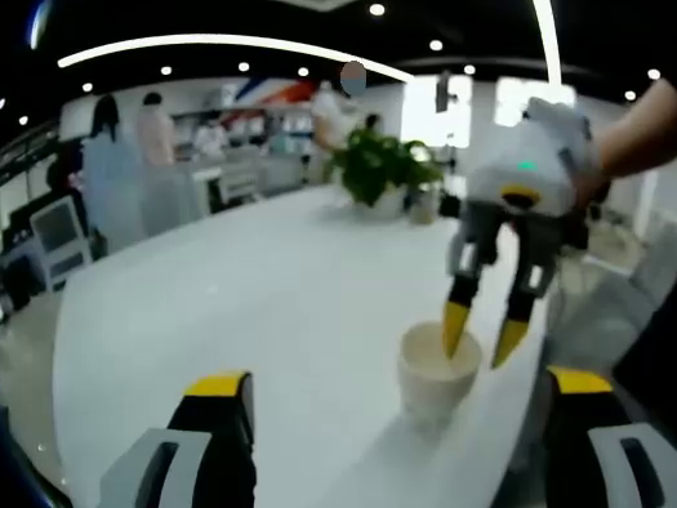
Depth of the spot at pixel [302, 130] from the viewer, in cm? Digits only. 561.7
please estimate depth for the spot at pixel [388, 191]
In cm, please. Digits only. 86.2
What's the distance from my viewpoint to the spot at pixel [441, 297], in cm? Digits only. 47.8
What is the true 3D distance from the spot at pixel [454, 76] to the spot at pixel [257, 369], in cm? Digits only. 612.6
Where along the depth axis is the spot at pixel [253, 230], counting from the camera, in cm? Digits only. 88.8
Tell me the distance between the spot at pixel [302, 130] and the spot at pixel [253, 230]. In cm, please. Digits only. 543.1
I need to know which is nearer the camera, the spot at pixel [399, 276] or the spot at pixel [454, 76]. spot at pixel [399, 276]
